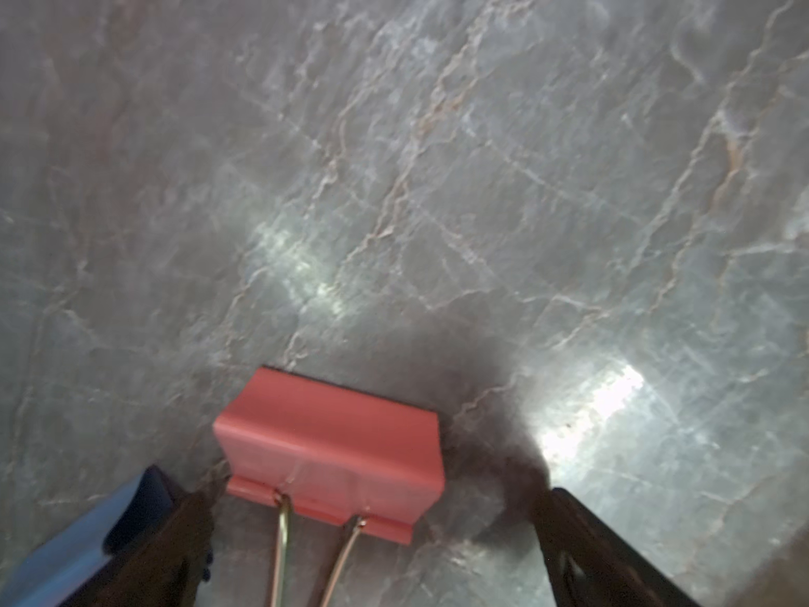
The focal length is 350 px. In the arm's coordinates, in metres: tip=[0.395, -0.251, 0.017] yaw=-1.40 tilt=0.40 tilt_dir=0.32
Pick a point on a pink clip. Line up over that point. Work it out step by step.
Pink clip: pixel (330, 442)
Where the gripper would land: (375, 506)
Gap right in the picture ≈ -0.009 m
Gap up in the picture ≈ 0.023 m
Picture right, in the arm's axes = (cos(yaw), sin(yaw)) = (cos(-1.40), sin(-1.40)) = (0.170, -0.985)
Picture up, in the arm's axes = (-sin(yaw), cos(yaw)) = (0.985, 0.170)
Move = gap right × picture right + gap up × picture up = -0.009 × (0.170, -0.985) + 0.023 × (0.985, 0.170) = (0.021, 0.013) m
Goal = tip + move = (0.395, -0.251) + (0.021, 0.013) = (0.416, -0.238) m
Distance to move = √(0.021² + 0.013²) = 0.025 m
Lined up before moving (within 0.02 m)? 0.025 ≥ 0.02, so no
